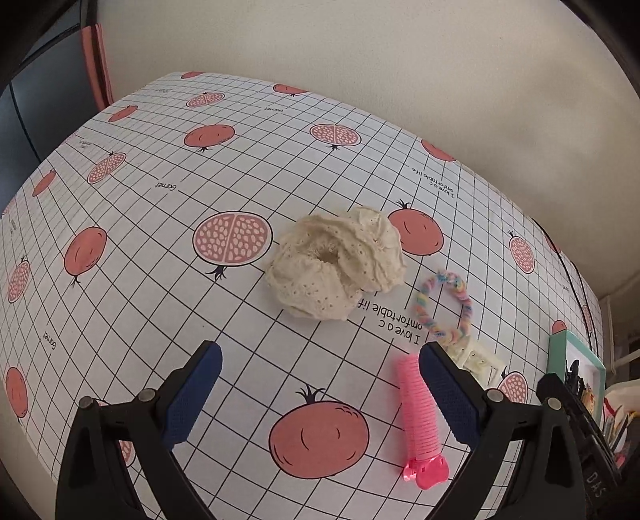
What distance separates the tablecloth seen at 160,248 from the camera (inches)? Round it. About 7 in
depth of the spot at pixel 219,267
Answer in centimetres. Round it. About 19 cm
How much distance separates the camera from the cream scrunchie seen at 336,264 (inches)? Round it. About 7 in
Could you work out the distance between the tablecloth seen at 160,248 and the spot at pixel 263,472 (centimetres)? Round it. About 20 cm
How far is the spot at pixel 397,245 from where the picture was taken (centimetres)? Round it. About 19 cm
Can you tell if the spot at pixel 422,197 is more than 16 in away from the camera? No
